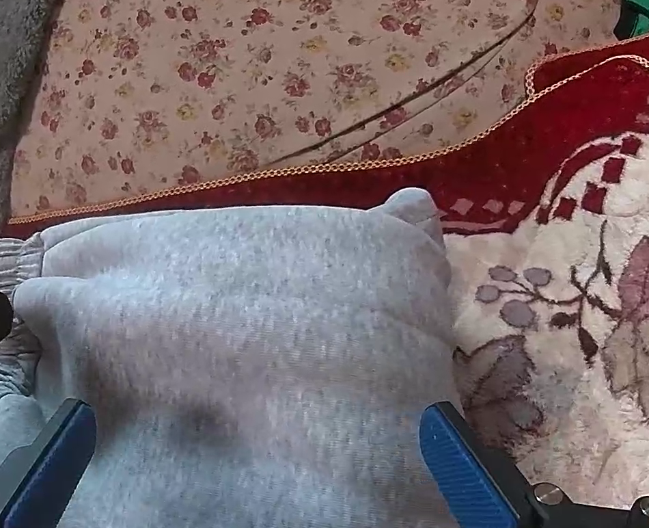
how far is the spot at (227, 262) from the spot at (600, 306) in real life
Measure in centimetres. Best guess: 27.5 cm.
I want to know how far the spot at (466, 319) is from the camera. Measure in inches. The spot at (466, 319) sits about 11.5 in away.
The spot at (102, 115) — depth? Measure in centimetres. 50.1 cm.
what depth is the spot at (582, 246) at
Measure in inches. Close to 12.2 in.
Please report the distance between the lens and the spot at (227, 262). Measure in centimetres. The spot at (227, 262) sits about 17.1 cm away.
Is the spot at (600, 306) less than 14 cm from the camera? No.
